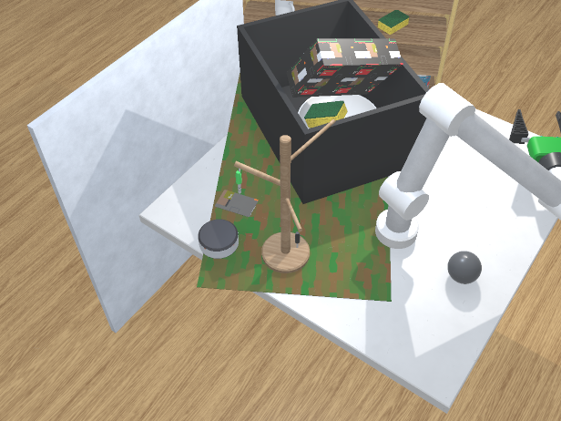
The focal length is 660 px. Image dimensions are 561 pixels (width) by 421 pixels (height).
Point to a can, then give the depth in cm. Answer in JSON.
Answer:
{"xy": [218, 239], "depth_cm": 138.5}

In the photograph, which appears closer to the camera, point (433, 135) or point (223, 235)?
point (433, 135)

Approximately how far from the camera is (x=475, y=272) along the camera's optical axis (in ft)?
4.297

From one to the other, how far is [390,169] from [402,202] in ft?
0.771

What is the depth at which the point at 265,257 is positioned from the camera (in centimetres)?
138.0

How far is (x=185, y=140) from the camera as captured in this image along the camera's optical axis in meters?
2.048

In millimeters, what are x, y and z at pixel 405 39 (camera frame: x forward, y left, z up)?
(2719, -520, 709)

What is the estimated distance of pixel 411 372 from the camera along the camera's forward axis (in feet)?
4.046

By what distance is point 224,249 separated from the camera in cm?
137.2

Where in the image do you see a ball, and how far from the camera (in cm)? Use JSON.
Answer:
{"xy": [464, 267], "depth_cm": 130.7}

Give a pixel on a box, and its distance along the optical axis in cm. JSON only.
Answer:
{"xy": [343, 66], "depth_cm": 139.0}

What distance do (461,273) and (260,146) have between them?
577mm

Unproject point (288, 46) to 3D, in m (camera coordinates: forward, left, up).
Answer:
(1.644, -0.019, 0.411)

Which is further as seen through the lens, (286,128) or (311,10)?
(311,10)

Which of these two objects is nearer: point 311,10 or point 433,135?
point 433,135

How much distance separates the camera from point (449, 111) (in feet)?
3.846

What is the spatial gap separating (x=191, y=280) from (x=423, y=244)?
1.157 metres

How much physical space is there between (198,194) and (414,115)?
1.693ft

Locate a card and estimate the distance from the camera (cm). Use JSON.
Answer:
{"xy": [236, 203], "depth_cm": 149.0}

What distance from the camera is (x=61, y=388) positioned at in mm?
2118

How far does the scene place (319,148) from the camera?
1.365m
